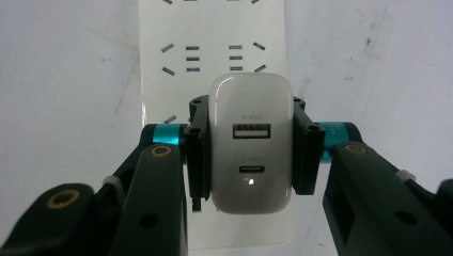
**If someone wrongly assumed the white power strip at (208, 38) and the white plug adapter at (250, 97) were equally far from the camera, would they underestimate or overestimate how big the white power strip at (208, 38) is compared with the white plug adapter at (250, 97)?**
underestimate

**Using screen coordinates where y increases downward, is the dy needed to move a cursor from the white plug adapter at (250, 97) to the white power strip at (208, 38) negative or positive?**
negative

